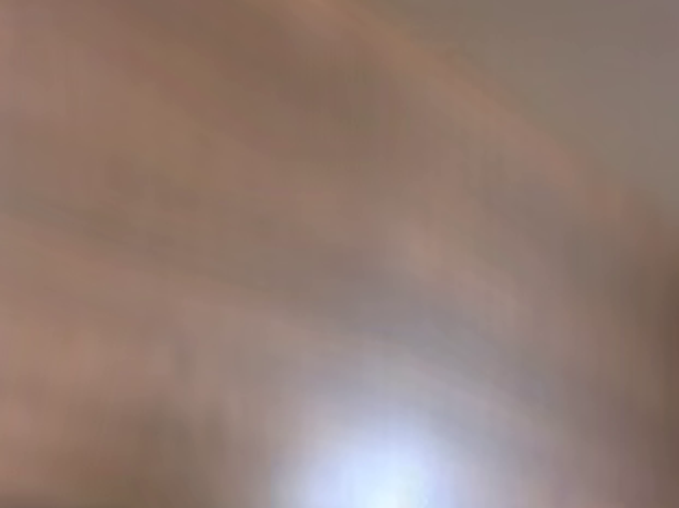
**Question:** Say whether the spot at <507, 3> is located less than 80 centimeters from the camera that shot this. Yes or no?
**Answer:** yes

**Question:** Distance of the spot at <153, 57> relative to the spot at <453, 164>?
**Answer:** approximately 25.2 centimeters

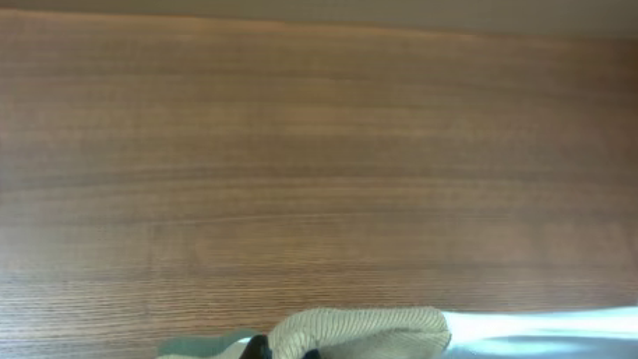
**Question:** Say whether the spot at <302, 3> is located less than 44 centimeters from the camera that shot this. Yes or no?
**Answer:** no

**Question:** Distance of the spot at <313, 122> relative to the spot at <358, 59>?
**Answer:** approximately 11.8 centimeters

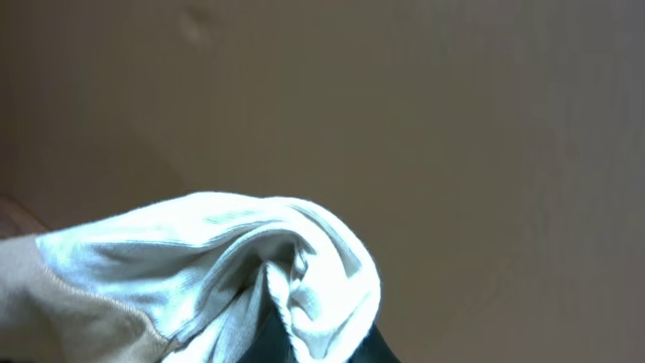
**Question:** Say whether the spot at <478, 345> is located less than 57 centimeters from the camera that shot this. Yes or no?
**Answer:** yes

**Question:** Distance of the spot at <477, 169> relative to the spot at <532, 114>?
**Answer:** approximately 4.9 centimeters

